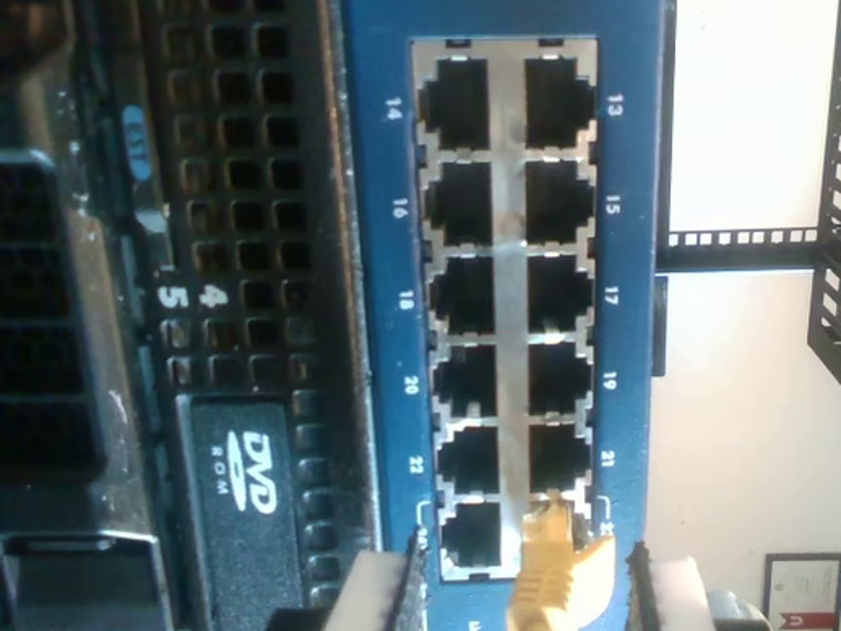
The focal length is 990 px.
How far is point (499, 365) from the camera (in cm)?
15.5
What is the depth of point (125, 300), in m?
0.138
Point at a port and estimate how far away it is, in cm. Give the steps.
Position in the image: (560, 99)
Edges: (560, 57), (560, 146)
Apparent size = 146 - 57 = 89 px
Real size ≈ 1.2 cm
Distance from the camera = focal length * real size / apparent size = 990 * 1.2 / 89 = 13.3 cm
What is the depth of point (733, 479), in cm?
418.5
